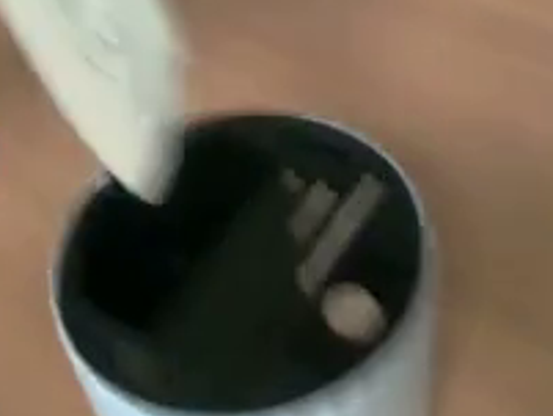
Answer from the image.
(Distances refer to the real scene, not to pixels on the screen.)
**Question:** Kindly provide the distance between the point at (389,26) and the point at (507,183). No need to be exact.
**Answer:** ~18 cm

**Question:** Need depth of the point at (389,26) from the camera. No need to be exact.
**Answer:** ~71 cm

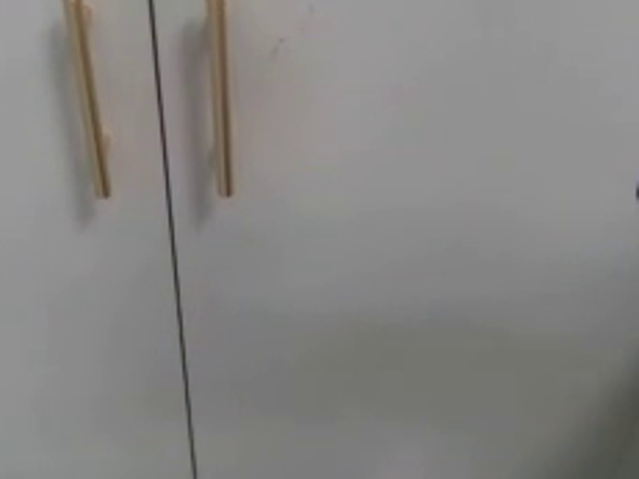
**Question:** Kindly provide the distance between the point at (300,1) and the point at (139,197). No need to be exact.
**Answer:** ~18 cm

**Question:** Need depth of the point at (300,1) from the camera. No need to be exact.
**Answer:** ~51 cm

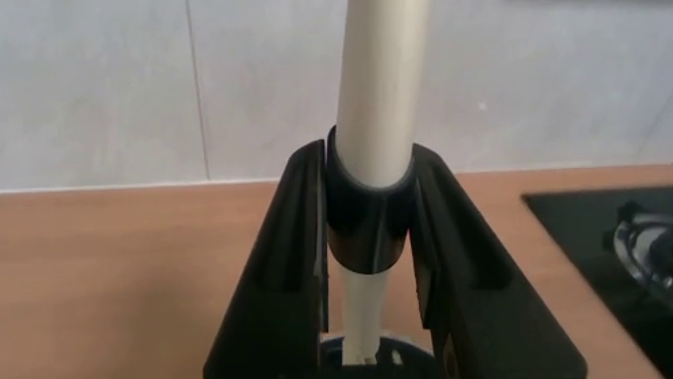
**Question:** Kindly provide the distance between the point at (49,274) and the point at (662,133). No need to be exact.
**Answer:** ~104 cm

**Question:** Need depth of the point at (662,133) from the camera. No need to be exact.
**Answer:** ~84 cm

